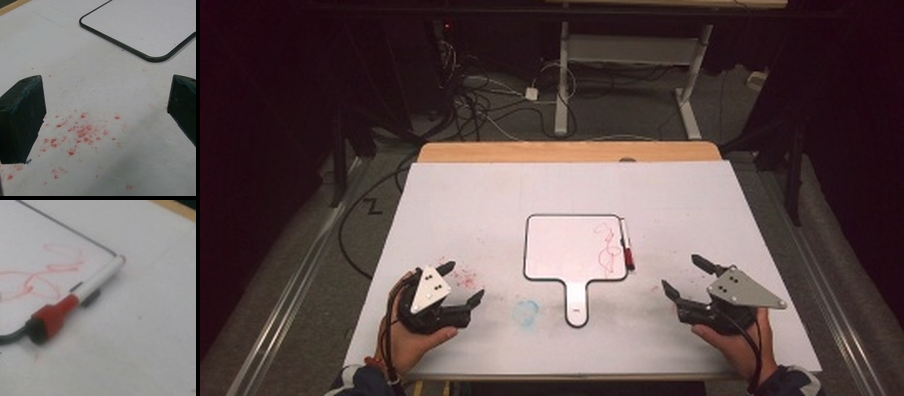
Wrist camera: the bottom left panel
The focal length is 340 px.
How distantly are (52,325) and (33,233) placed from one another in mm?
127

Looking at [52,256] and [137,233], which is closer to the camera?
[52,256]

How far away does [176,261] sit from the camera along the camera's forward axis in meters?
0.350

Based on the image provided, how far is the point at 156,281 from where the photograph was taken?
1.017 ft

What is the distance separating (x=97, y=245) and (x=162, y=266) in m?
0.067

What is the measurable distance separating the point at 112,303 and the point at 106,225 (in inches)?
5.25

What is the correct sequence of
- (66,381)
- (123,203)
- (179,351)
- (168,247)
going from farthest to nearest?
(123,203), (168,247), (179,351), (66,381)

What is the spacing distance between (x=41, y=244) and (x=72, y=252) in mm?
29

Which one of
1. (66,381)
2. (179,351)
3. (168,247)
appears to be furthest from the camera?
(168,247)

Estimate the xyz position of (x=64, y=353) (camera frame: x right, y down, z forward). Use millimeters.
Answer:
(-21, 35, 214)

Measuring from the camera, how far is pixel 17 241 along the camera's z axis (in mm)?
295

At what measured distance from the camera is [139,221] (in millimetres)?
402

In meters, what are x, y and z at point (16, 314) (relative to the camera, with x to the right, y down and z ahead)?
(-0.055, 0.011, 0.225)

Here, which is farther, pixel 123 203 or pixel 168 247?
pixel 123 203

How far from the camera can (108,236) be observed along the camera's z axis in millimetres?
353

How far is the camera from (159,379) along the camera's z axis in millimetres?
219

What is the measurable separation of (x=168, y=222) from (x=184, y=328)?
195mm

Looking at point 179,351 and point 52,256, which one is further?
point 52,256

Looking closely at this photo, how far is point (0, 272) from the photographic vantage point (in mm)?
255

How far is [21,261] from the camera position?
27.3 centimetres

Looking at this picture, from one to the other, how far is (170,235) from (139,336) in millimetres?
186

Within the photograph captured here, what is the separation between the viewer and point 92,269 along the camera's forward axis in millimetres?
290

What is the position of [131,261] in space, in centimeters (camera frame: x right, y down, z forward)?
(3.1, -3.5, 32.6)
